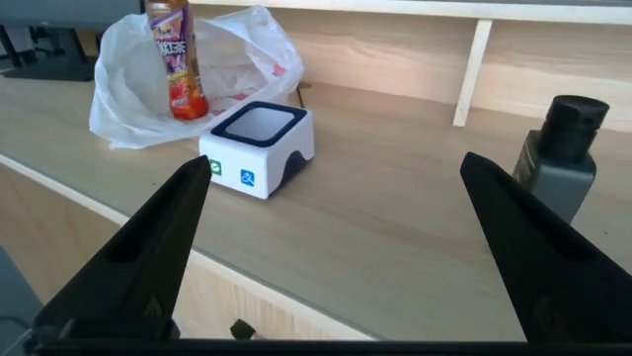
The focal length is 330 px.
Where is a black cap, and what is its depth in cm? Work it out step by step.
Location: (575, 121)
Endpoints: (559, 160), (582, 97)
Span in the image = sqrt((582 - 559)^2 + (160 - 97)^2) = 67 px
Real span: about 4.4 cm
Depth = focal length * real span / span in the image = 330 * 4.4 / 67 = 21.7 cm
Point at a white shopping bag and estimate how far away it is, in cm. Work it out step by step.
Location: (123, 119)
Endpoints: (94, 83), (302, 72)
Span in the image = sqrt((302 - 94)^2 + (83 - 72)^2) = 208 px
Real span: about 32.0 cm
Depth = focal length * real span / span in the image = 330 * 32.0 / 208 = 50.8 cm
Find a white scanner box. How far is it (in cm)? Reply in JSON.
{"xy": [259, 148], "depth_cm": 34.3}
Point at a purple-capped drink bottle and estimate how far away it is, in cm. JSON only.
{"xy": [173, 59], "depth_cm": 51.4}
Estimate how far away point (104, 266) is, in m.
0.072
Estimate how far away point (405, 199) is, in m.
0.366
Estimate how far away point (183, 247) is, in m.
0.093
